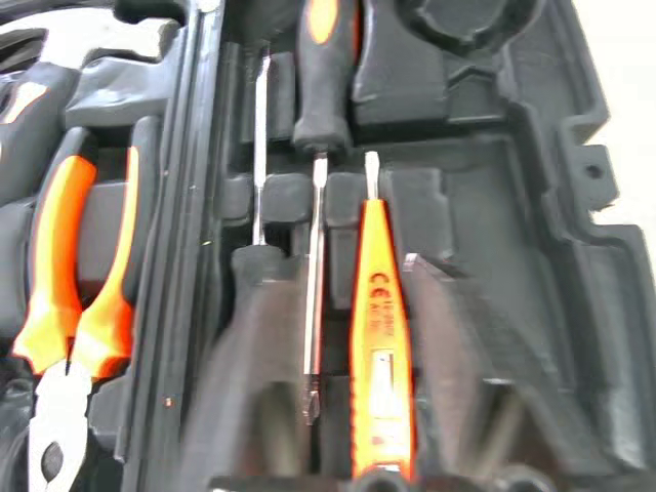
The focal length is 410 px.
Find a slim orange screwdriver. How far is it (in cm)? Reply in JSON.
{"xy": [380, 338], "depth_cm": 12.2}
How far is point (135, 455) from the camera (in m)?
0.118
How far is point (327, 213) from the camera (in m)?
0.136
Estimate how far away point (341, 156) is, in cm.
14.9
